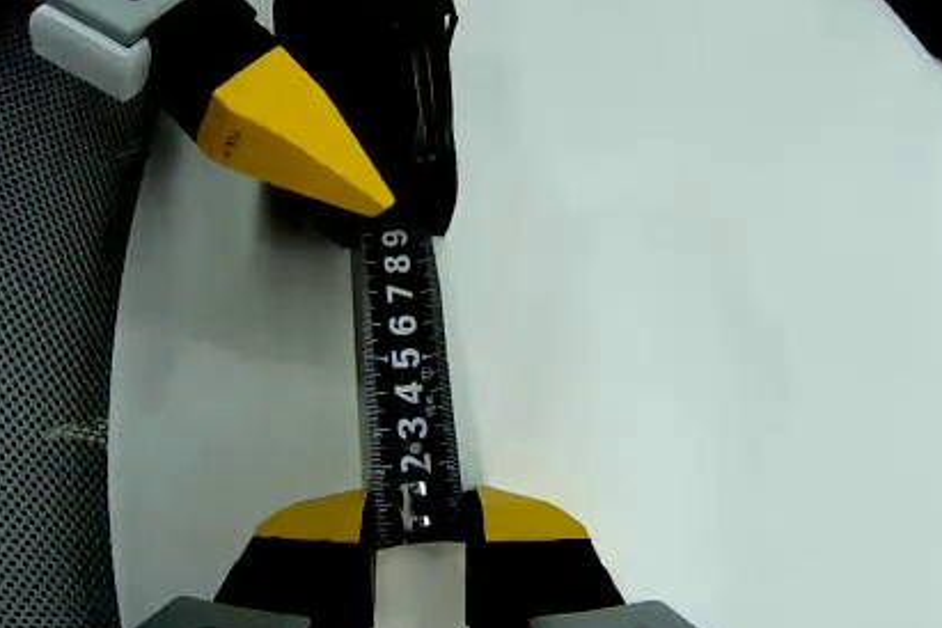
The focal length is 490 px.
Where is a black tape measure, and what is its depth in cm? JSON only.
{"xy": [413, 487], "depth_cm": 10.9}
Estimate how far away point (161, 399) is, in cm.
14.4
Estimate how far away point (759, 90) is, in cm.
18.5
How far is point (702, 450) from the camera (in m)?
0.12
